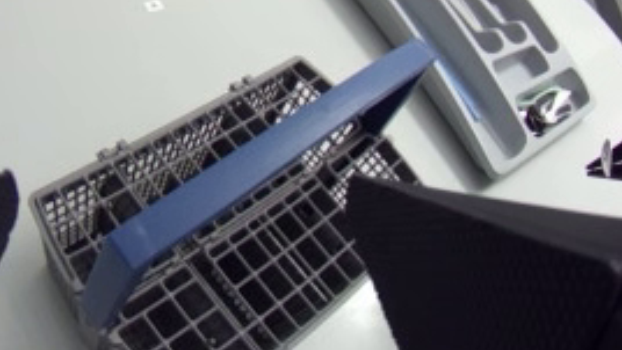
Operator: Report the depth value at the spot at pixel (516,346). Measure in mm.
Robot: 66 mm
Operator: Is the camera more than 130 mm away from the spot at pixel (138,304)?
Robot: yep
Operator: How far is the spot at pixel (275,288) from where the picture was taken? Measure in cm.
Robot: 29.9 cm
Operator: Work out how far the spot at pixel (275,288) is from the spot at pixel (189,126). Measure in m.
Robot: 0.112 m
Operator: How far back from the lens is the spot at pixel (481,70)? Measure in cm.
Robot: 59.1 cm
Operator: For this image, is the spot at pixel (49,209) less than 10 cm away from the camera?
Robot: nope
